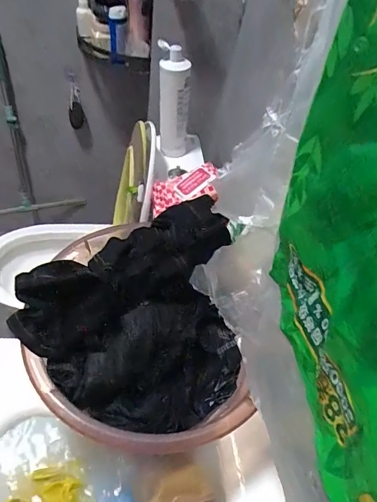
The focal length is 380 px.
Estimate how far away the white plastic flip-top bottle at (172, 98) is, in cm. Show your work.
Edge pixels: (174, 44), (176, 157)
Actual size ≈ 29.7 cm
Size in the image = √((176 - 174)² + (157 - 44)²) = 113 px
Distance from the camera = focal length × actual size / size in the image = 380 × 29.7 / 113 = 99.9 cm
